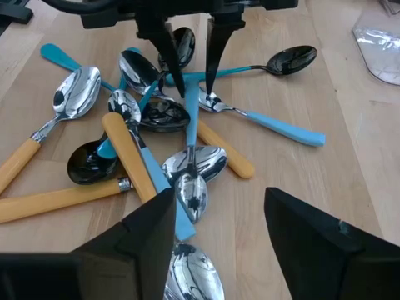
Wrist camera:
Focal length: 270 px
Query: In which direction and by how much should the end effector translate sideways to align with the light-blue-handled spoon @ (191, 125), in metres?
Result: left 0.012 m
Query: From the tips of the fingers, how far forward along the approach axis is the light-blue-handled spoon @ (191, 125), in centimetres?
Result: 15.5 cm
